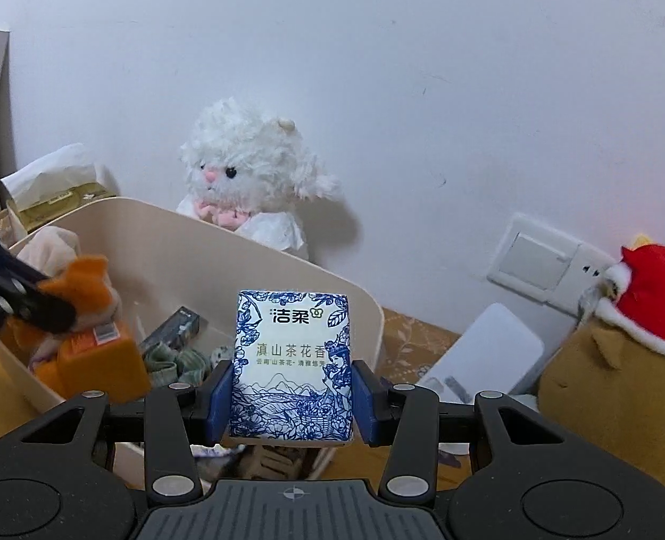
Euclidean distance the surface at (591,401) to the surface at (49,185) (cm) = 66.6
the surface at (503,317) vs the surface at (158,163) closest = surface at (503,317)
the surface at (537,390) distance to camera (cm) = 39.6
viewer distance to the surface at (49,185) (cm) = 40.1
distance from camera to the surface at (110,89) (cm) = 39.9
